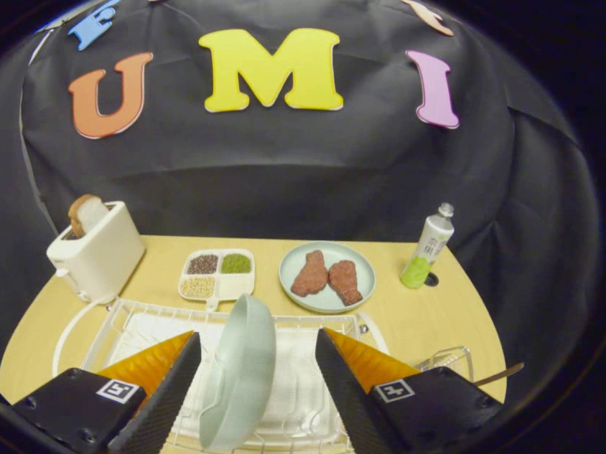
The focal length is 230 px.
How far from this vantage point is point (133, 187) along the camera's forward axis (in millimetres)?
546

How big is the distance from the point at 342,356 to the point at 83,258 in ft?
1.449

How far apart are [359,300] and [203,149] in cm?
55.3

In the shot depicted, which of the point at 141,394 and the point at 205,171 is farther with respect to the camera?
the point at 205,171

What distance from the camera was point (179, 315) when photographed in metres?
0.342

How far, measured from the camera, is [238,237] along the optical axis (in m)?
0.713

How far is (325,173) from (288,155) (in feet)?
0.382

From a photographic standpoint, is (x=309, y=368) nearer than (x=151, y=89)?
Yes

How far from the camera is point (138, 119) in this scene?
434mm

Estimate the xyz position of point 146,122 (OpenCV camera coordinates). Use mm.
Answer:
(-390, -336, 447)

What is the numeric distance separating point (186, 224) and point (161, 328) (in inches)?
16.87

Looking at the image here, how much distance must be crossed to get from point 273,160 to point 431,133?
496mm

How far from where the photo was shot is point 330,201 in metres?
0.679

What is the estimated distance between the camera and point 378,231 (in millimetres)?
759

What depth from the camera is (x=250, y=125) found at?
0.526m

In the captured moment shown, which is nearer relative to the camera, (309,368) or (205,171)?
(309,368)

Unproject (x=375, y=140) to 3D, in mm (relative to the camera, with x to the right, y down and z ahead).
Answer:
(212, -274, 582)

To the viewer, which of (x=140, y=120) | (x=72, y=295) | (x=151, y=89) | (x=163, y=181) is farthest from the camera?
(x=163, y=181)

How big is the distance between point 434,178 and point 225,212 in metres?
0.682

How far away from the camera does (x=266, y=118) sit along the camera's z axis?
522 mm

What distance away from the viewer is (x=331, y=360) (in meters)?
0.108

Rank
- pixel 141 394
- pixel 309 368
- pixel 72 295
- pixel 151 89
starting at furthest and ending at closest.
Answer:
pixel 151 89
pixel 72 295
pixel 309 368
pixel 141 394

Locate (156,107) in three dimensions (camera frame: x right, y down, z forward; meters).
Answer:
(-0.354, -0.372, 0.433)
